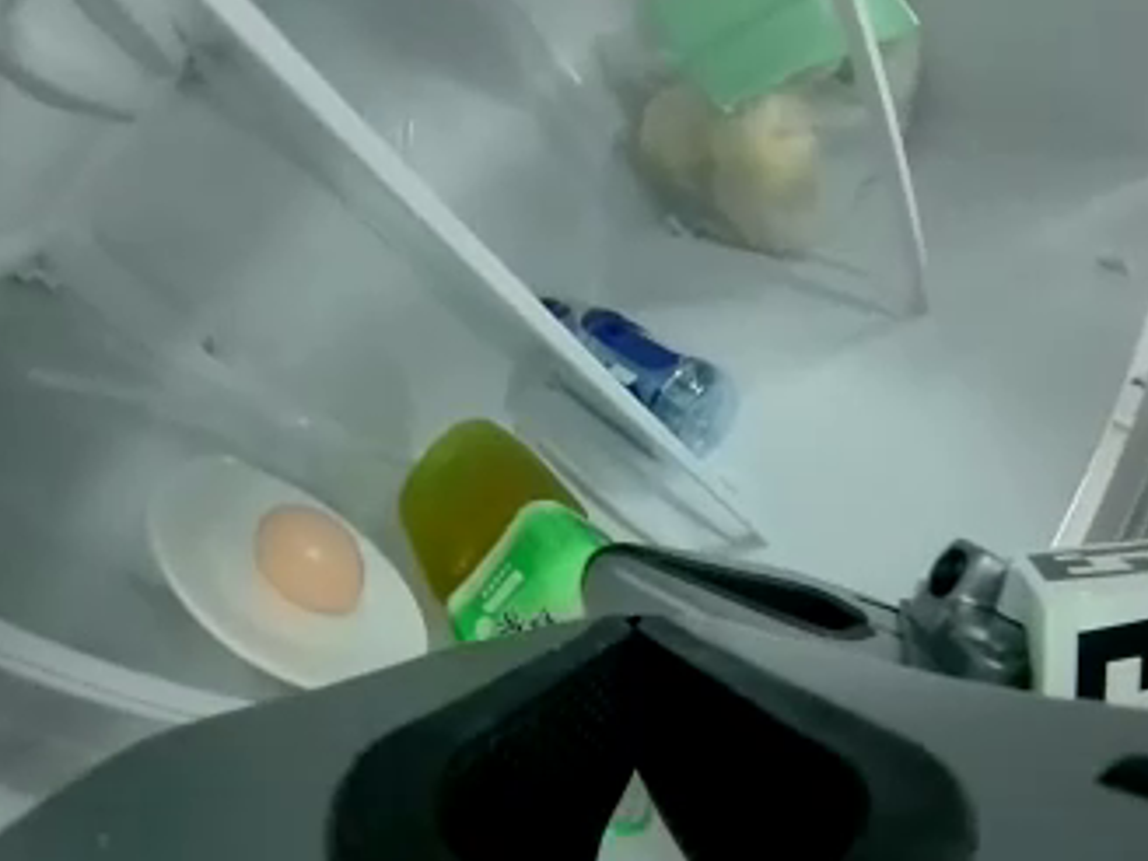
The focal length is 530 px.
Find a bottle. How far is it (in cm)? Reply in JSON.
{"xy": [680, 390], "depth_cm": 35.2}
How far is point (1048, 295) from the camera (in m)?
0.309
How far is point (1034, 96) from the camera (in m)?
0.351
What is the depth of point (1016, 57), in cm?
33.5
